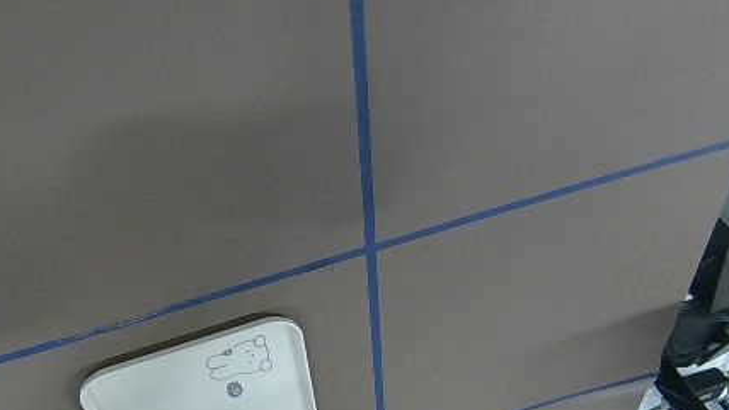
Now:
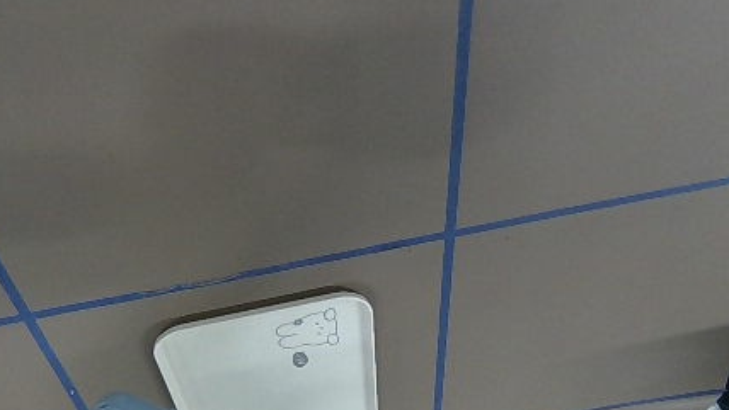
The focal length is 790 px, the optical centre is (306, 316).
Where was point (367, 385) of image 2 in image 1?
[306, 407]
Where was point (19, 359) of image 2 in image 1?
out of view
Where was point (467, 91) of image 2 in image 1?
[369, 105]
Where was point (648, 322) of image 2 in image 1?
[576, 315]
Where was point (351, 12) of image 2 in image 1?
[240, 36]
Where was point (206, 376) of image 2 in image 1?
out of view
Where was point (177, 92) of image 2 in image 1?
[70, 132]
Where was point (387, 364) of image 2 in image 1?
[324, 385]
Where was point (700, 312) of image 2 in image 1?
[626, 299]
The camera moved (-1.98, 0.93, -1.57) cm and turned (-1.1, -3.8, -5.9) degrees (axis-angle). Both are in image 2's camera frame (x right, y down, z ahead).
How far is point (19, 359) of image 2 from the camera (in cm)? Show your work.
Same point in image 1: out of view, so can't triangulate
Estimated depth ≈ 76.7 cm
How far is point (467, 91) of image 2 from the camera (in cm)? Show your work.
Same point in image 1: (369, 105)
Lens distortion: small
Corrected for the turn = (369, 105) rotated by (1.1, 3.8, 5.9) degrees = (445, 97)
Parallax in x = 445 - 467 = -22 px
Pixels from centre = 445 - 306 = 139 px
Depth = (focal length × move right - pixels from centre × move ahead) / parallax = (790 × (-1.98) - 139 × (-1.57)) / (-22) = (-1564.2 - (-218.23)) / (-22) = -1345.97 / (-22) = 61.2 cm
